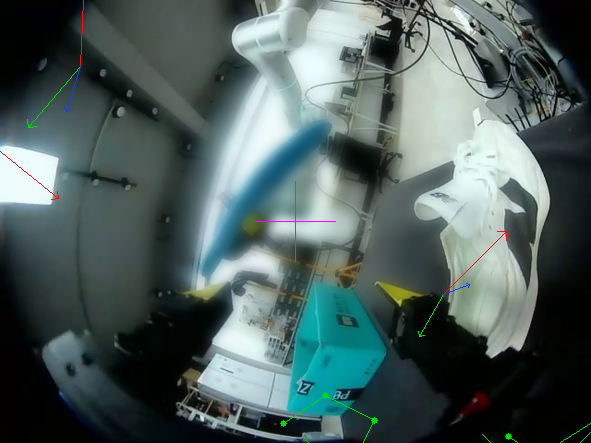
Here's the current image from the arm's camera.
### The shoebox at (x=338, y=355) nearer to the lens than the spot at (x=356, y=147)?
yes

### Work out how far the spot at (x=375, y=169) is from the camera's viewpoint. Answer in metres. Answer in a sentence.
The photo places the spot at (x=375, y=169) at a depth of 2.36 m.

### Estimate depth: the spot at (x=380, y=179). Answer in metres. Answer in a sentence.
The camera sees the spot at (x=380, y=179) at a depth of 2.69 m.

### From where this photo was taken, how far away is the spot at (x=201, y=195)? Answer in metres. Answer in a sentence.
The depth at the spot at (x=201, y=195) is 3.07 m.

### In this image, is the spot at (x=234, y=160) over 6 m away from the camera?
no

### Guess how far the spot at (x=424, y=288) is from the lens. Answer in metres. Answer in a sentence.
The spot at (x=424, y=288) sits 0.29 m from the camera.

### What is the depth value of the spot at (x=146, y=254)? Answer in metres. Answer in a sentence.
The spot at (x=146, y=254) sits 2.41 m from the camera.

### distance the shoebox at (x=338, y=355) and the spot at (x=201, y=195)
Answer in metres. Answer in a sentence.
Measured in 3D, the distance from the shoebox at (x=338, y=355) to the spot at (x=201, y=195) is 3.35 m.

